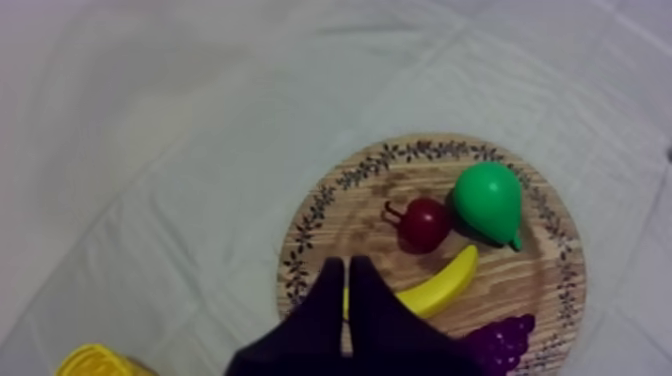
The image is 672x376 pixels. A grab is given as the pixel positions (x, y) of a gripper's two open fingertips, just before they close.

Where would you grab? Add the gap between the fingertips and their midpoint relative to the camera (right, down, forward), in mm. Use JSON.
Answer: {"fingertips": [[418, 192], [421, 267]], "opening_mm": 81, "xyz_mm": [86, 39, 388]}

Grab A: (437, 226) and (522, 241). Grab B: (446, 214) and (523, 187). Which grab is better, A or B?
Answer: B

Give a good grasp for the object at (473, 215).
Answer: [[445, 191], [527, 211]]

